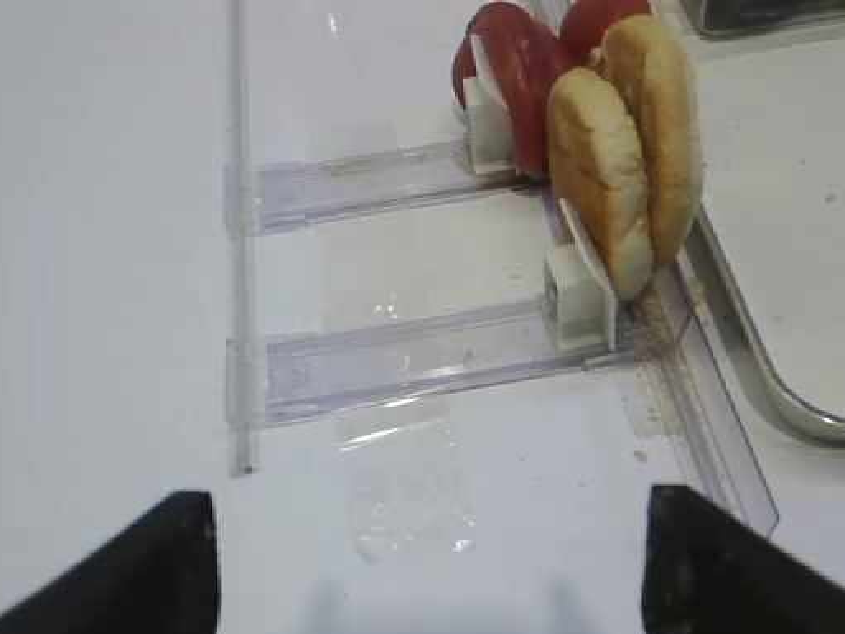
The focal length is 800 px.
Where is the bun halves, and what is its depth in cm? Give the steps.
Location: (621, 149)
Opposite edges: (577, 67), (623, 298)
Apparent size = √((623 − 577)² + (298 − 67)²) = 236 px
True size ≈ 8.5 cm
Depth = focal length × true size ÷ apparent size = 800 × 8.5 ÷ 236 = 28.8 cm
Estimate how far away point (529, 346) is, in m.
0.325
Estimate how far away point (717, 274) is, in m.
0.331
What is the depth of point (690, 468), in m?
0.291
